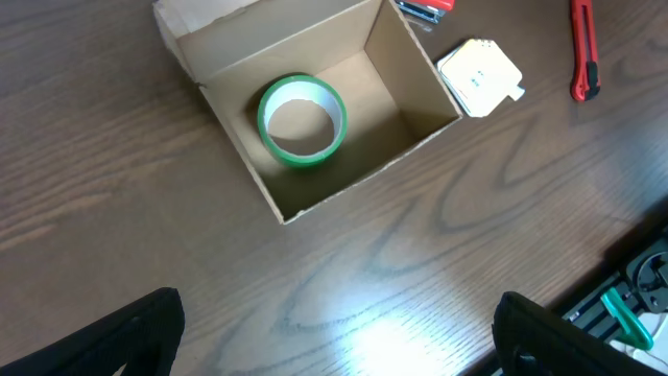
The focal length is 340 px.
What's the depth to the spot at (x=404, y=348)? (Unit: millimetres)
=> 380 millimetres
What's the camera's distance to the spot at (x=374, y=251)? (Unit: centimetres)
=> 38.6 centimetres
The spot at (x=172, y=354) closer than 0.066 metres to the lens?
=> no
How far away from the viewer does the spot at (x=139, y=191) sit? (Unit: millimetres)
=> 359 millimetres
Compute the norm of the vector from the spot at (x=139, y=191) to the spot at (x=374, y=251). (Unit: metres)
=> 0.263 metres
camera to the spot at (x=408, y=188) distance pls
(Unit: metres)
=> 0.399 metres
